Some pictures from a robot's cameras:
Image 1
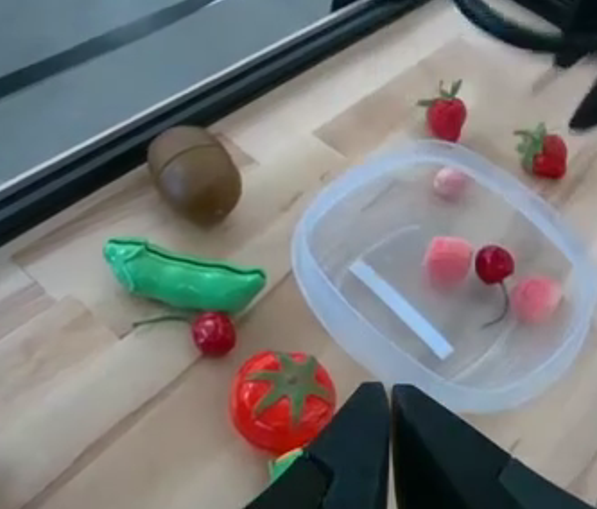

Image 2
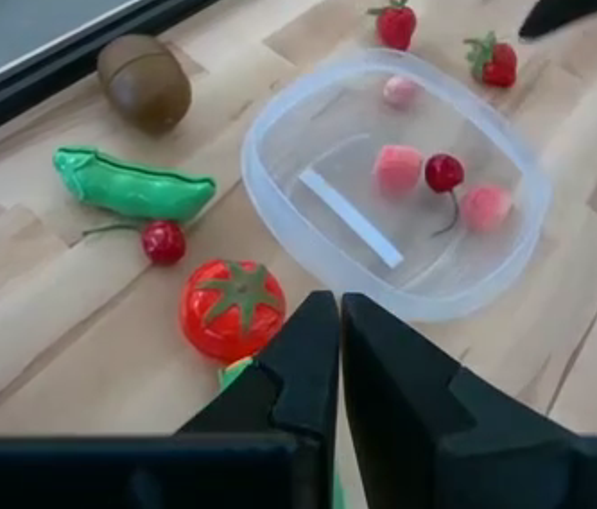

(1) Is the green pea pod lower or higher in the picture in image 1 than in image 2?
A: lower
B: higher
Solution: A: lower
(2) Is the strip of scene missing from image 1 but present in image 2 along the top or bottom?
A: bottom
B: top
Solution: A: bottom
